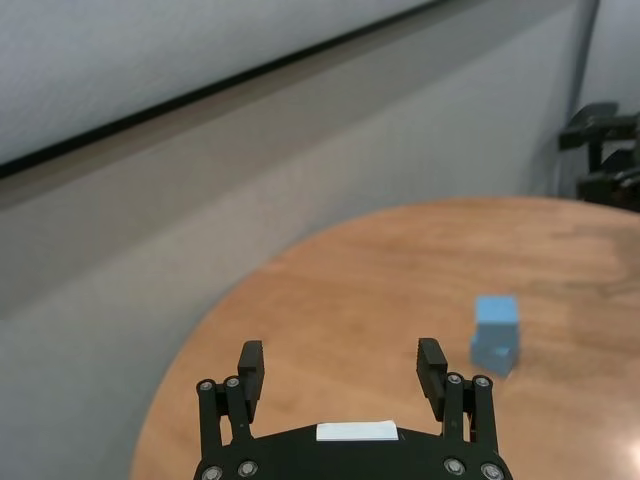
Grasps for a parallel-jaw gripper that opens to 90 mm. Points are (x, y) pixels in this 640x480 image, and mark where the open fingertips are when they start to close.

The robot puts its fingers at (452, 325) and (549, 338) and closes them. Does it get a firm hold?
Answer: Yes

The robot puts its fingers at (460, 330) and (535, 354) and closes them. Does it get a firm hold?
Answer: Yes

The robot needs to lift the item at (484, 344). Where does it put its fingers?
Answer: [[458, 333], [534, 338]]

